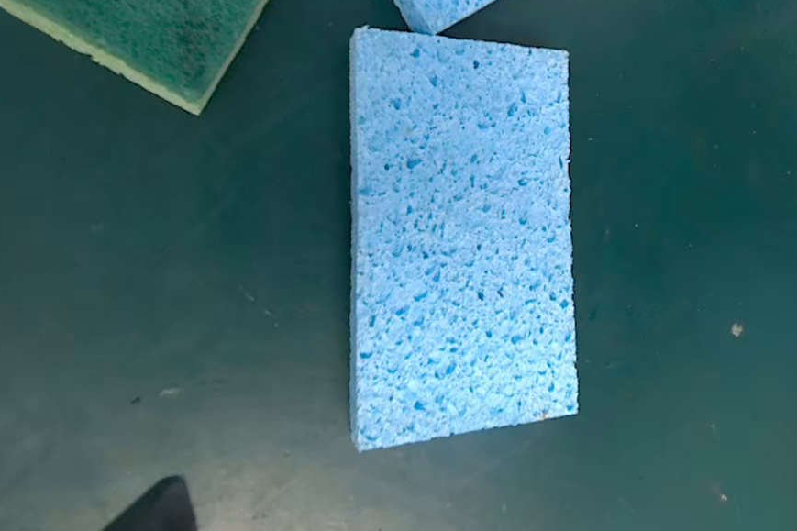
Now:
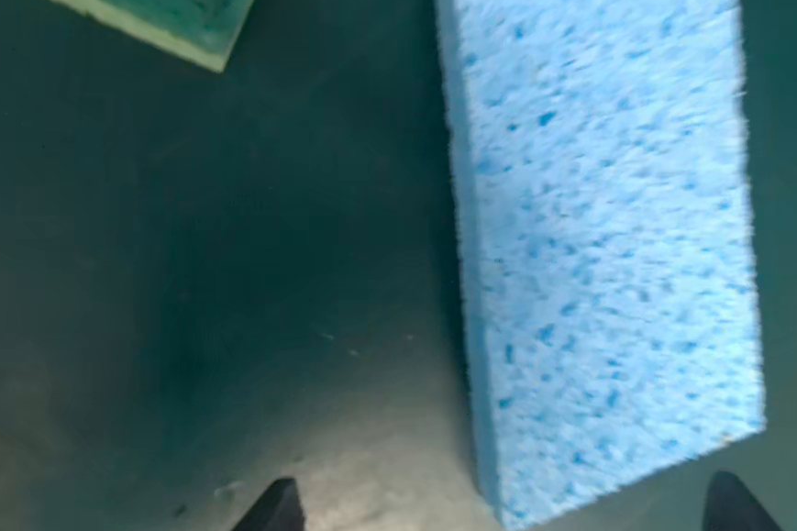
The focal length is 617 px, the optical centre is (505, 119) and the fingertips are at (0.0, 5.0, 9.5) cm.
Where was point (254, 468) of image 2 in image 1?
[191, 380]
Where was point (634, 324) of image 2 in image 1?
[472, 315]
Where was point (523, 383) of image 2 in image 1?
[381, 343]
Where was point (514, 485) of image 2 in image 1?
[368, 416]
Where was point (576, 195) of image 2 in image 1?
[432, 217]
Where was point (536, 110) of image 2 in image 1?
[406, 157]
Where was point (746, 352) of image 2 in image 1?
[564, 351]
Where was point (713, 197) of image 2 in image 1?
[542, 232]
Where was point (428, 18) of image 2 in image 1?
[344, 93]
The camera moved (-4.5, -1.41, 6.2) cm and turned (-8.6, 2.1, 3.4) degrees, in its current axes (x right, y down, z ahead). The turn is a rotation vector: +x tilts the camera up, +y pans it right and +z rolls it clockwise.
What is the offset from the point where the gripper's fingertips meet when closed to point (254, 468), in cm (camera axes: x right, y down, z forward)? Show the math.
Match in image 1: (191, 380)
Lens distortion: small
Without the rotation = (191, 380) rotated by (8.6, -2.1, -3.4) degrees = (192, 298)
Parallax in y = 298 - 468 = -170 px
Pixels from centre = 298 - 119 = 179 px
Depth = (focal length * move down - pixels from centre * move ahead) / parallax = (617 * (-1.41) - 179 * 6.2) / (-170) = (-869.97 - 1109.8) / (-170) = -1979.77 / (-170) = 11.6 cm
Right of the camera ≈ -4.7 cm
Down from the camera ≈ 6.1 cm
Offset = (right, down, depth) - fingertips = (-4.7, 6.1, 11.6) - (0.0, 5.0, 9.5) = (-4.7, 1.1, 2.1) cm
Between the fingers? no
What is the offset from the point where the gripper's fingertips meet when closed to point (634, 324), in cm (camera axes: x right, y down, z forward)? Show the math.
Match in image 1: (472, 315)
Lens distortion: small
Without the rotation = (472, 315) rotated by (8.6, -2.1, -3.4) degrees = (459, 220)
Parallax in x = 459 - 634 = -175 px
Pixels from centre = 459 - 505 = -46 px
Depth = (focal length * move right - pixels from centre * move ahead) / parallax = (617 * (-4.5) - (-46) * 6.2) / (-175) = (-2776.5 - (-285.2)) / (-175) = -2491.3 / (-175) = 14.2 cm
Right of the camera ≈ 3.0 cm
Down from the camera ≈ 4.4 cm
Offset = (right, down, depth) - fingertips = (3.0, 4.4, 14.2) - (0.0, 5.0, 9.5) = (3.0, -0.6, 4.7) cm
Between the fingers? no
